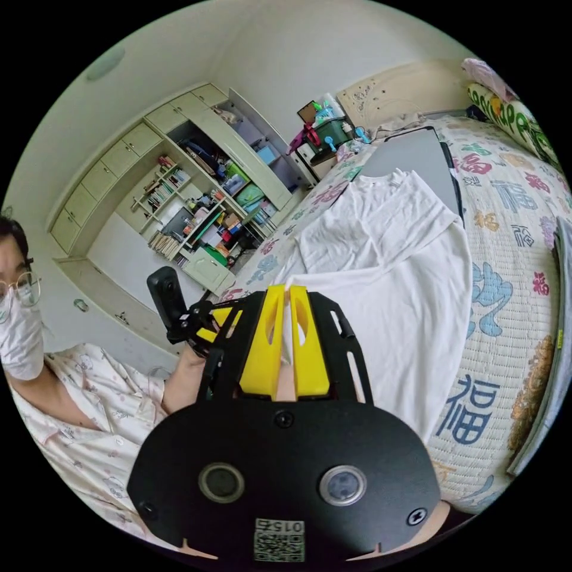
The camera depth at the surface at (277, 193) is 3.30 meters.
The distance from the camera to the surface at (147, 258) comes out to 2.82 meters.
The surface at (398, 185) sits 0.57 meters from the camera.
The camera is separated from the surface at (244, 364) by 0.07 meters.
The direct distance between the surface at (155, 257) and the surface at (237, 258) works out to 1.83 meters.
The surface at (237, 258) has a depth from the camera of 3.60 meters.
